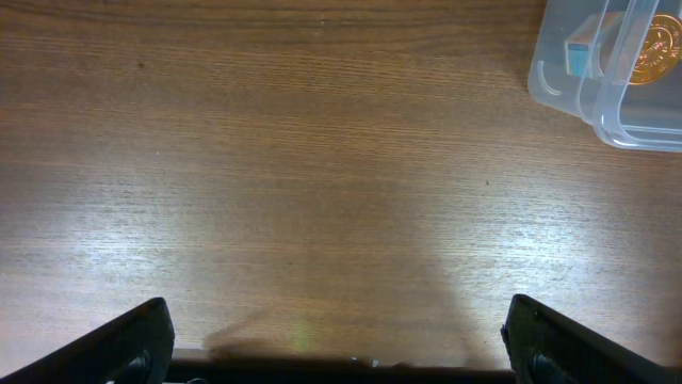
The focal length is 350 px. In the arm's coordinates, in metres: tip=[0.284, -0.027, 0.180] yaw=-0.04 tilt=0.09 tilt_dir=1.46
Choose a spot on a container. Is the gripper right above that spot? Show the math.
Container: pixel (633, 112)
Where the gripper would land: (340, 148)
Offset right in the picture ~ 0.226 m
Offset up in the picture ~ 0.030 m
Picture right, in the arm's axes = (cos(yaw), sin(yaw)) = (cos(-0.04), sin(-0.04)) = (0.999, -0.040)
Picture up, in the arm's axes = (-sin(yaw), cos(yaw)) = (0.040, 0.999)
Move = offset right * picture right + offset up * picture up = 0.226 * (0.999, -0.040) + 0.030 * (0.040, 0.999) = (0.227, 0.021) m
Target = tip + move = (0.284, -0.027) + (0.227, 0.021) = (0.511, -0.006) m
Length of the move = sqrt(0.227**2 + 0.021**2) = 0.228 m
Lined up (within 0.02 m)? 0.228 >= 0.02, so no
